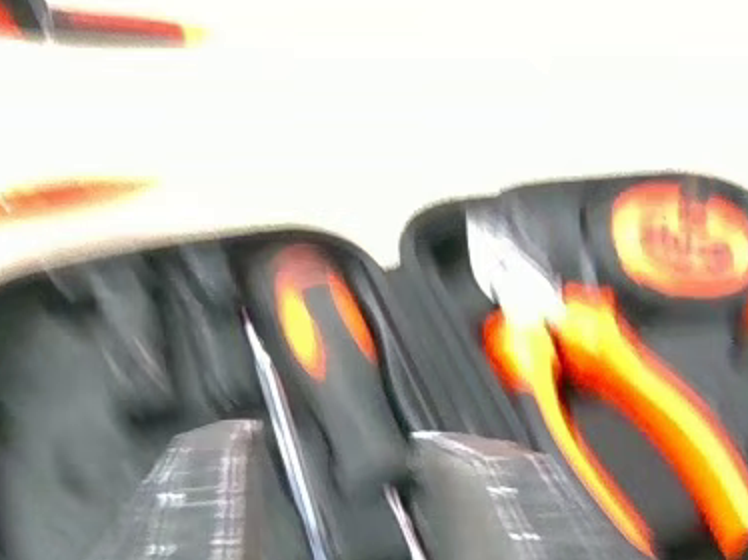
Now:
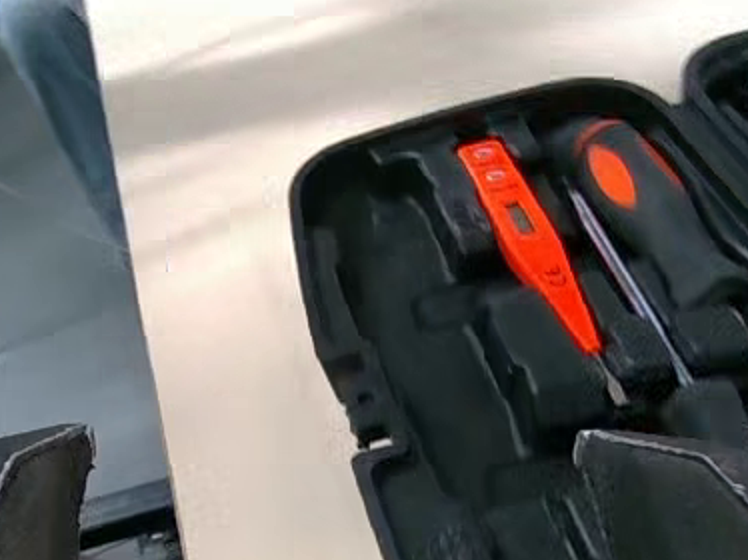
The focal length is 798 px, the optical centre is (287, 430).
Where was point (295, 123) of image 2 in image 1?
[9, 230]
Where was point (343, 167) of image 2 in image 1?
[21, 300]
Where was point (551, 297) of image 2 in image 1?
hidden
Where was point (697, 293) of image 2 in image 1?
[359, 478]
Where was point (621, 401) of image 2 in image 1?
out of view
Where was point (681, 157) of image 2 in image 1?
[378, 316]
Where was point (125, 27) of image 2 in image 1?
out of view
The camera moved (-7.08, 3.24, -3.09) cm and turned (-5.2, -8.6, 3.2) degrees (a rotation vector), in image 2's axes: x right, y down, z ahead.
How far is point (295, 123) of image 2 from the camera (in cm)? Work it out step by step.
Match in image 1: (9, 230)
Lens distortion: small
Corrected for the turn = (9, 230) rotated by (5.2, 8.6, -3.2) degrees = (120, 173)
Shift in x = 120 - 295 = -175 px
Pixels from centre = 120 - 287 = -167 px
Depth = (focal length * move right - pixels from centre * move ahead) / shift = (798 * (-7.08) - (-167) * (-3.09)) / (-175) = (-5649.84 - 516.03) / (-175) = -6165.87 / (-175) = 35.2 cm
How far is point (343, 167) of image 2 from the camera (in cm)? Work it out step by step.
Match in image 1: (21, 300)
Lens distortion: small
Corrected for the turn = (21, 300) rotated by (5.2, 8.6, -3.2) degrees = (137, 242)
Shift in x = 137 - 343 = -206 px
Pixels from centre = 137 - 287 = -150 px
Depth = (focal length * move right - pixels from centre * move ahead) / shift = (798 * (-7.08) - (-150) * (-3.09)) / (-206) = (-5649.84 - 463.5) / (-206) = -6113.34 / (-206) = 29.7 cm
